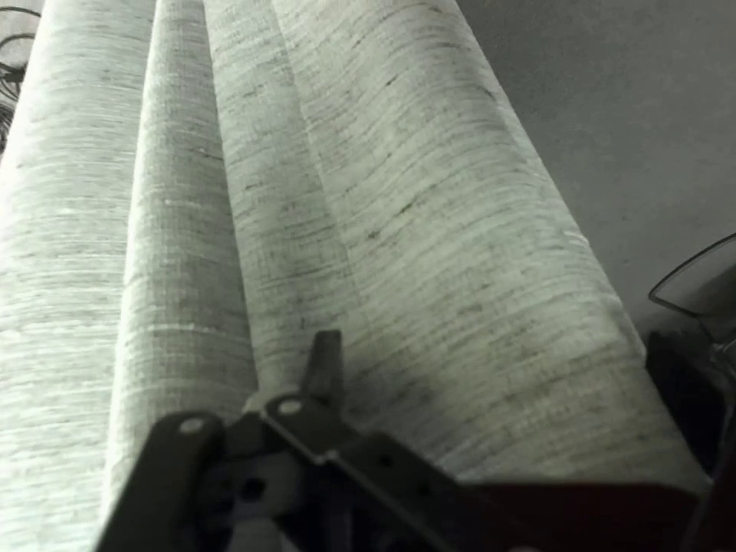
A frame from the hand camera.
### how far away is the point at column 290, row 439 from the camera in this shot
around 10.6cm

### the depth at the point at column 353, row 337?
around 17.9cm

### Can you tell me whether the point at column 559, row 502 or the point at column 725, row 138 is closer to the camera?
the point at column 559, row 502

### Where along the depth axis is the point at column 648, row 281, counting from the camera?
around 267.5cm

### The point at column 342, row 513 is how far from the camera?
around 9.6cm

### how about the point at column 541, row 122, is it farther than 400cm from the camera
no

### What's the length of the vector from the point at column 342, row 513 to the point at column 648, row 281?
around 291.2cm

### Calculate the distance from the point at column 353, row 337 to the point at column 290, row 439.
around 7.5cm

